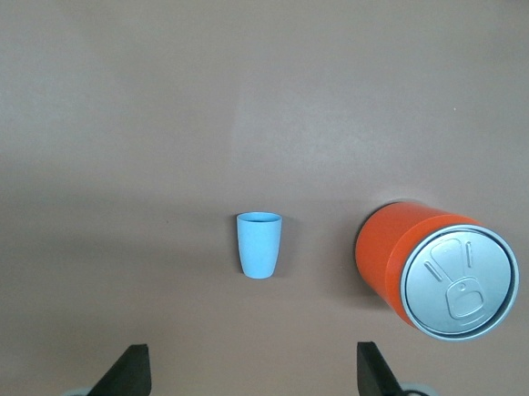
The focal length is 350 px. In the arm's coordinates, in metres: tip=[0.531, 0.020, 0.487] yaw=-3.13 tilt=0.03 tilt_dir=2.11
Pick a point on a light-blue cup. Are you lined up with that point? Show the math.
Light-blue cup: at (258, 228)
Spot straight below the gripper: (264, 213)
Gap right in the picture: about -0.009 m
Gap up in the picture: about -0.015 m
Picture right, in the arm's axes = (cos(yaw), sin(yaw)) = (cos(-3.13), sin(-3.13)) = (-1.000, -0.012)
Picture up, in the arm's axes = (-sin(yaw), cos(yaw)) = (0.012, -1.000)
Move = gap right * picture right + gap up * picture up = -0.009 * (-1.000, -0.012) + (-0.015) * (0.012, -1.000) = (0.009, 0.015) m
Target = tip + move = (0.531, 0.020) + (0.009, 0.015) = (0.540, 0.035) m
Distance to move = sqrt(0.009^2 + 0.015^2) = 0.017 m
Lined up (within 0.02 m)? 0.017 < 0.02, so yes
